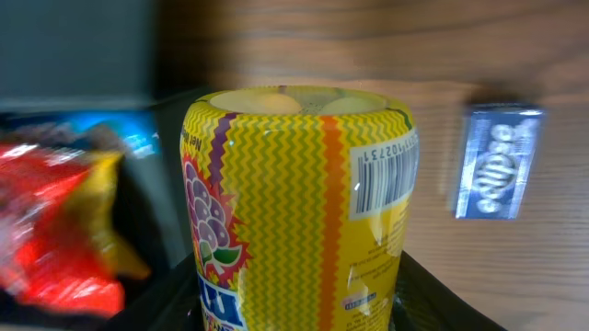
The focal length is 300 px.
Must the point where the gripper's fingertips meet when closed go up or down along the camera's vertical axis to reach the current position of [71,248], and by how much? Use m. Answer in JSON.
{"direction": "down", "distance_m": 0.022}

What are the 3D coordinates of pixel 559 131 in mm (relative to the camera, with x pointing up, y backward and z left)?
(21, -193, -175)

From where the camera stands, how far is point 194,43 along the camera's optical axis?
206mm

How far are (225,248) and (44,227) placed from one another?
7.56 inches

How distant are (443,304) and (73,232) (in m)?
0.228

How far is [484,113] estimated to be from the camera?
0.177 m

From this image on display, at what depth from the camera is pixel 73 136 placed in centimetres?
19.6

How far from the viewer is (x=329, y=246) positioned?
61 mm

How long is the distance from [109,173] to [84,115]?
1.68 inches

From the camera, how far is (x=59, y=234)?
195 millimetres

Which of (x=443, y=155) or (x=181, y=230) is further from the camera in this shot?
(x=443, y=155)

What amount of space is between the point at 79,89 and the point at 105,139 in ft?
0.187

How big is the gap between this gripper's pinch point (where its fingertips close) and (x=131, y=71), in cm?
12.0

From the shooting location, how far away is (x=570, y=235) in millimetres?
220

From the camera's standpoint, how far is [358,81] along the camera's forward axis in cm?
20.0

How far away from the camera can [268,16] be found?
0.192 metres

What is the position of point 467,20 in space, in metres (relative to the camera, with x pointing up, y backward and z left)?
(0.086, -0.176, -0.105)

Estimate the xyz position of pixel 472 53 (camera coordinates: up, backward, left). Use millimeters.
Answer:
(68, -183, -112)

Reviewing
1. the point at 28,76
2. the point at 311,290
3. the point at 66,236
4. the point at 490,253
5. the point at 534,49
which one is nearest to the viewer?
the point at 311,290

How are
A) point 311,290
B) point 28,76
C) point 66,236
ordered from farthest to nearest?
1. point 66,236
2. point 28,76
3. point 311,290

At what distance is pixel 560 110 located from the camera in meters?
0.188

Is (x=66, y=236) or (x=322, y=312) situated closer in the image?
(x=322, y=312)

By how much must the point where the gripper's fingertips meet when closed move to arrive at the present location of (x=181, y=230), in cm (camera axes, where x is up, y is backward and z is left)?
(-0.6, -9.0, 6.8)

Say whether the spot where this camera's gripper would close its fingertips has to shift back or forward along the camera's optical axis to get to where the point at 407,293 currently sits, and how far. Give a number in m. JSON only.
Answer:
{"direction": "back", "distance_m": 0.022}

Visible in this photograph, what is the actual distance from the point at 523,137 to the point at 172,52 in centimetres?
23.4

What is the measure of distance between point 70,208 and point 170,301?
6.96 inches
